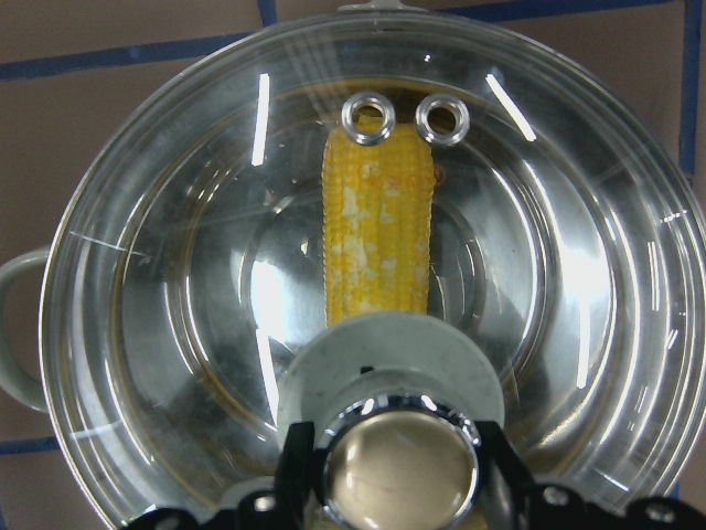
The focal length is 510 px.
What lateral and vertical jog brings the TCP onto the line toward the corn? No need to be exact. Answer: Needs 0 cm left and 8 cm up to point at the corn.
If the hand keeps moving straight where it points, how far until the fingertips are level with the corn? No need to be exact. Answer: Around 6 cm forward.
